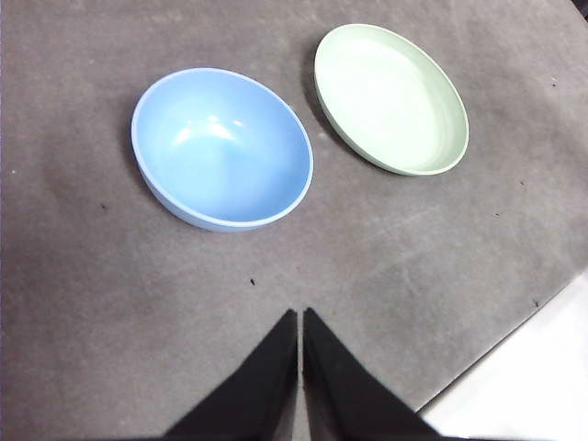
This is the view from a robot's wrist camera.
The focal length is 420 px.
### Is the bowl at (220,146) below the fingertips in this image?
No.

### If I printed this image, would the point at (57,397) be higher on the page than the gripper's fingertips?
No.

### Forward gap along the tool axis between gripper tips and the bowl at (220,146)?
25.5 centimetres.

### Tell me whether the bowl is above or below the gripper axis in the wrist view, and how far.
0.5 centimetres up.

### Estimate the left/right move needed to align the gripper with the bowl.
7.0 centimetres left.

